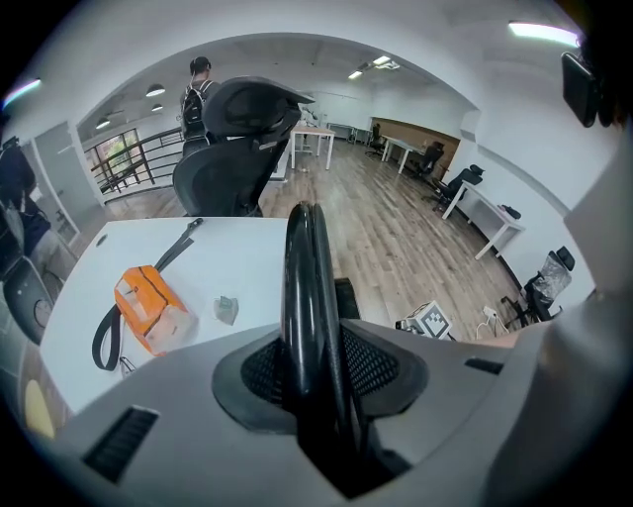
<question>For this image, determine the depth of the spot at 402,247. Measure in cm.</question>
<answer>About 149.1 cm.</answer>
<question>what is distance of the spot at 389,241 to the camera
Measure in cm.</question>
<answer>About 153.3 cm.</answer>
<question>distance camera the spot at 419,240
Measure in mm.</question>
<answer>About 1610 mm.</answer>
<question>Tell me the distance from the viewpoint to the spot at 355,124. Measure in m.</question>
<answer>About 4.868 m.</answer>
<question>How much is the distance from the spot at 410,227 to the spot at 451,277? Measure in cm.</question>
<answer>About 82.1 cm.</answer>
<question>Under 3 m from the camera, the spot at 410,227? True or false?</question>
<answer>True.</answer>
